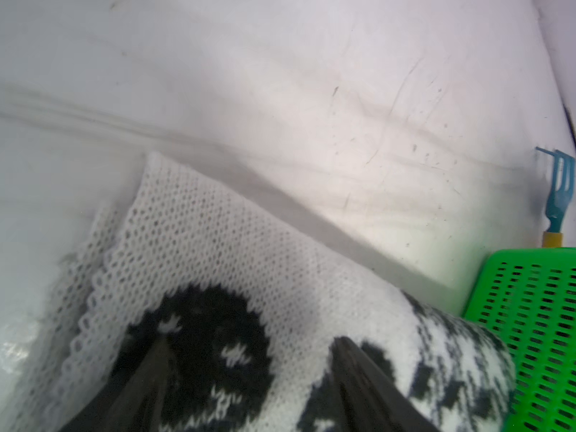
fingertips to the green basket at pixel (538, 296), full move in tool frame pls 9.9 inches right, 2.7 inches down, 3.8 inches forward.
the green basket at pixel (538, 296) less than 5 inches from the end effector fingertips No.
